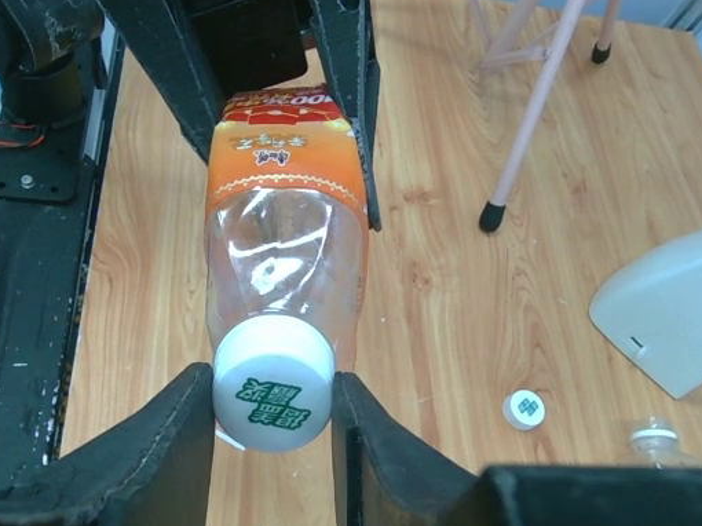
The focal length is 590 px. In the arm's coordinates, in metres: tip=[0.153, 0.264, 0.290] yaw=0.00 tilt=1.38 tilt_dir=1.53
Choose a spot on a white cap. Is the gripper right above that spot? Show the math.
White cap: at (271, 358)
Where the gripper would land: (273, 382)
Gap right in the picture ≈ -0.003 m
Gap up in the picture ≈ -0.002 m
Picture right, in the arm's axes = (cos(yaw), sin(yaw)) = (cos(0.00), sin(0.00)) = (1.000, 0.000)
Picture up, in the arm's axes = (-sin(yaw), cos(yaw)) = (0.000, 1.000)
Move = gap right · picture right + gap up · picture up = -0.003 · (1.000, 0.000) + (-0.002) · (0.000, 1.000) = (-0.003, -0.002) m
Target = tip + move = (0.153, 0.264) + (-0.003, -0.002) = (0.150, 0.262) m
Distance to move = √((-0.003)² + (-0.002)²) = 0.004 m
Lined up (within 0.02 m)? 0.004 < 0.02, so yes
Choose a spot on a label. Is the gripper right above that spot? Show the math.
Label: at (284, 138)
Where the gripper would land: (273, 382)
Gap right in the picture ≈ 0.000 m
Gap up in the picture ≈ 0.075 m
Picture right, in the arm's axes = (cos(yaw), sin(yaw)) = (cos(0.00), sin(0.00)) = (1.000, 0.000)
Picture up, in the arm's axes = (-sin(yaw), cos(yaw)) = (0.000, 1.000)
Move = gap right · picture right + gap up · picture up = 0.000 · (1.000, 0.000) + 0.075 · (0.000, 1.000) = (0.000, 0.075) m
Target = tip + move = (0.153, 0.264) + (0.000, 0.075) = (0.153, 0.339) m
Distance to move = √(0.000² + 0.075²) = 0.075 m
Lined up (within 0.02 m)? 0.075 ≥ 0.02, so no
